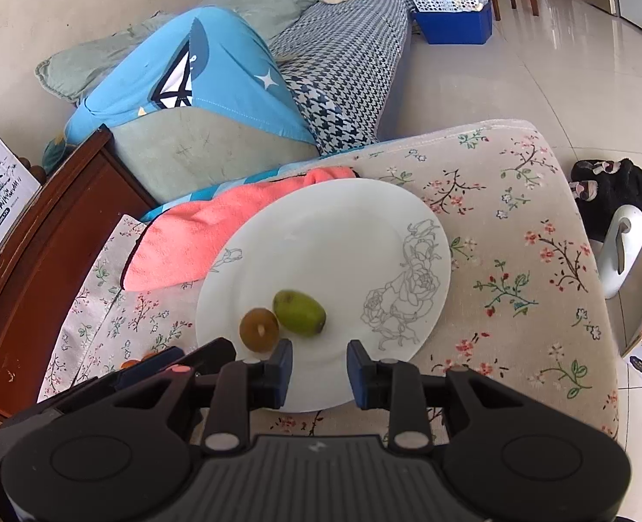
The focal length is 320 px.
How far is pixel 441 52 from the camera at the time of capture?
4.058 ft

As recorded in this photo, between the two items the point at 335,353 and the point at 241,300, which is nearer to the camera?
the point at 335,353

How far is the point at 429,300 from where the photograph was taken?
0.187m

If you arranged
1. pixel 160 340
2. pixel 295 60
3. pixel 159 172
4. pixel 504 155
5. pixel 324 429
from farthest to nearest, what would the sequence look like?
pixel 295 60, pixel 159 172, pixel 160 340, pixel 504 155, pixel 324 429

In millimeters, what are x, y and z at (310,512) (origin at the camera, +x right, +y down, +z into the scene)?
(-1, 38, 38)

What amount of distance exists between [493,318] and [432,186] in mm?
134

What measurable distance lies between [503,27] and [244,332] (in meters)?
2.054

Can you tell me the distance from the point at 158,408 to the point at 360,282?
0.592 feet

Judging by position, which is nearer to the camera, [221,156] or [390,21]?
[221,156]

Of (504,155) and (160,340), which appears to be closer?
(504,155)

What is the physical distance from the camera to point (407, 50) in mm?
1108

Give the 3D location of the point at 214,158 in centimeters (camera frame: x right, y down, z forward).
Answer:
(-15.1, -14.7, 42.4)

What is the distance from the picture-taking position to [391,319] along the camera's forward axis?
0.196m

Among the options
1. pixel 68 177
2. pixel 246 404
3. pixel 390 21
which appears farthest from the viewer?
pixel 390 21

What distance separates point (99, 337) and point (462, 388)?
17.16 inches

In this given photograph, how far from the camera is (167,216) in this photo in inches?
14.43

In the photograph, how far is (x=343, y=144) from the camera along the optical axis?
498 millimetres

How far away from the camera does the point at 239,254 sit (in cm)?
28.9

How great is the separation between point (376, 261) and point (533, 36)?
1.813 meters

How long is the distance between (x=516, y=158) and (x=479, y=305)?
0.152 metres

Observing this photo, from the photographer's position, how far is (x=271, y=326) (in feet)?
0.701

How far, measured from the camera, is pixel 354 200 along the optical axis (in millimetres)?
276

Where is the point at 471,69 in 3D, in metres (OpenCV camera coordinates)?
(0.616, -0.782, 1.038)
